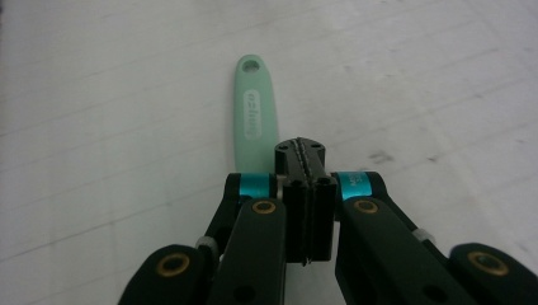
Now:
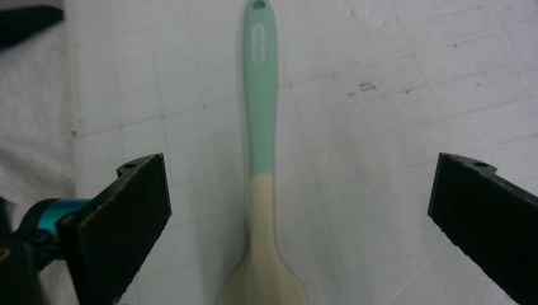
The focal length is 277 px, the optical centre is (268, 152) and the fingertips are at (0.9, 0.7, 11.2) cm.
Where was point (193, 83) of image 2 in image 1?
[153, 172]
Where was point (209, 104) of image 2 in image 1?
[175, 201]
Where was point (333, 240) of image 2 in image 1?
out of view
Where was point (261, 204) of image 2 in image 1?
out of view
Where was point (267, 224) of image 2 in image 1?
out of view
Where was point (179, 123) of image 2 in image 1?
[134, 231]
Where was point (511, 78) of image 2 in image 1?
out of view
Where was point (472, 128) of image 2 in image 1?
[531, 202]
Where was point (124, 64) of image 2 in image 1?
[64, 154]
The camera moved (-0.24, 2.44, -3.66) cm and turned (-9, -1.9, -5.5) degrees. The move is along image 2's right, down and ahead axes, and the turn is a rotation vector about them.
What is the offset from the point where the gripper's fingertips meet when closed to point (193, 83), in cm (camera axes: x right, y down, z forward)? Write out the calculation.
Match in image 1: (153, 172)
Lens distortion: small
With the camera's turn undone = (153, 172) rotated by (9, 1.9, 5.5) degrees = (164, 118)
Shift in y = 118 - 83 = 35 px
Pixels from centre = 118 - 152 = -34 px
Depth = (focal length * move down - pixels from centre * move ahead) / shift = (277 * 2.44 - (-34) * (-3.66)) / 35 = (675.88 - 124.44) / 35 = 551.44 / 35 = 15.8 cm
Right of the camera = (x - centre x) * depth / focal length = (193 - 268) * 15.8 / 277 = -4.3 cm
Down from the camera = (y - centre y) * depth / focal length = (83 - 152) * 15.8 / 277 = -3.9 cm
From the fingertips = (right, down, depth) - fingertips = (-4.3, -3.9, 15.8) - (0.9, 0.7, 11.2) = (-5.2, -4.6, 4.6) cm
Would closing now pinch that exact spot? no
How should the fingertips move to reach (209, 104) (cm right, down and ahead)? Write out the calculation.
Match in image 1: (175, 201)
Lens distortion: small
With the camera's turn undone = (175, 201) rotated by (9, 1.9, 5.5) degrees = (184, 148)
Shift in y = 148 - 104 = 44 px
Pixels from centre = 148 - 152 = -4 px
Depth = (focal length * move down - pixels from centre * move ahead) / shift = (277 * 2.44 - (-4) * (-3.66)) / 44 = (675.88 - 14.64) / 44 = 661.24 / 44 = 15.0 cm
Right of the camera = (x - centre x) * depth / focal length = (209 - 268) * 15.0 / 277 = -3.2 cm
Down from the camera = (y - centre y) * depth / focal length = (104 - 152) * 15.0 / 277 = -2.6 cm
From the fingertips = (right, down, depth) - fingertips = (-3.2, -2.6, 15.0) - (0.9, 0.7, 11.2) = (-4.1, -3.3, 3.8) cm
Would closing now pinch that exact spot? no
